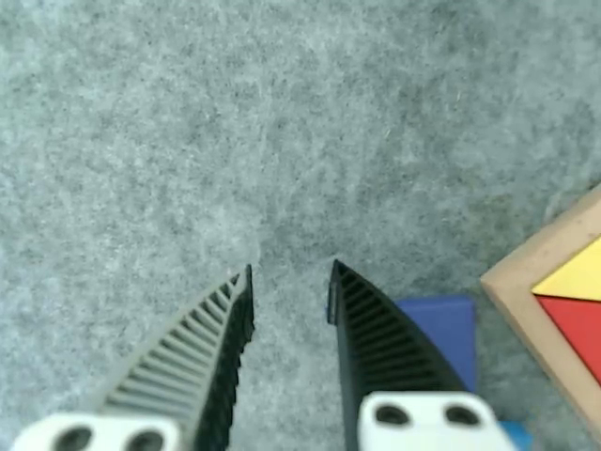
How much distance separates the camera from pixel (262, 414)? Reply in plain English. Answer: It's roughly 5.8in from the lens.
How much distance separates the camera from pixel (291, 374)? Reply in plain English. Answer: It's roughly 5.7in from the lens.
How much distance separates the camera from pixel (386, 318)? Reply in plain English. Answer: It's roughly 4.1in from the lens.
